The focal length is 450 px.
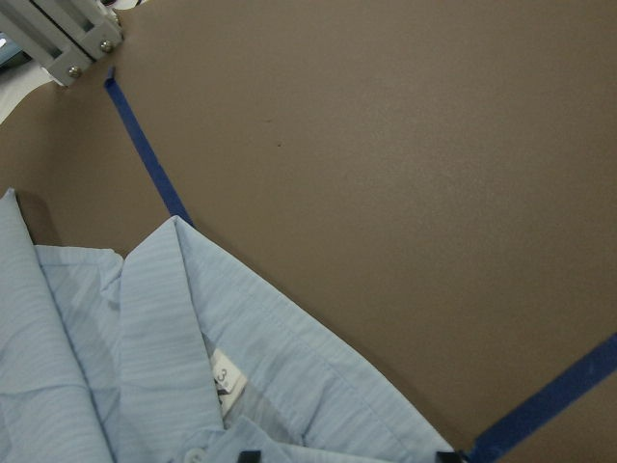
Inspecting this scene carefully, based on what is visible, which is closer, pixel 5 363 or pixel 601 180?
pixel 601 180

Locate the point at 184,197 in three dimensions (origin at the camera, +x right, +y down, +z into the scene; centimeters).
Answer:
(-7.8, -2.1, 27.8)

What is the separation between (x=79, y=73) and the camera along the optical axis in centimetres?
36.0

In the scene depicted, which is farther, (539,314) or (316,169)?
(316,169)

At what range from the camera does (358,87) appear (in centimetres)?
26.4

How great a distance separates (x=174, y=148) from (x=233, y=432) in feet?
0.61

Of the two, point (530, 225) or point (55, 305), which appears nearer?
point (530, 225)

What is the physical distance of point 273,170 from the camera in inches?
10.32

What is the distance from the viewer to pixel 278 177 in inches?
10.18

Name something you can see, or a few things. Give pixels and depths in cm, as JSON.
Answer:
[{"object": "collar", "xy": [145, 289], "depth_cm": 25.0}]

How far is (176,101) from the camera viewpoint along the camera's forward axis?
31.7 cm

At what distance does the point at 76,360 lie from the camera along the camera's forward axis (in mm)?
258

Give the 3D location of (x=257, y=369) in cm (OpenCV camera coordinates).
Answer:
(-2.4, 6.6, 21.0)

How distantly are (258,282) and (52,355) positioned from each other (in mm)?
130

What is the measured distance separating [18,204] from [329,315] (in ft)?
0.87

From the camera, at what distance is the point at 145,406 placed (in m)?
0.23

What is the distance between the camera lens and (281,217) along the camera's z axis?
9.71 inches
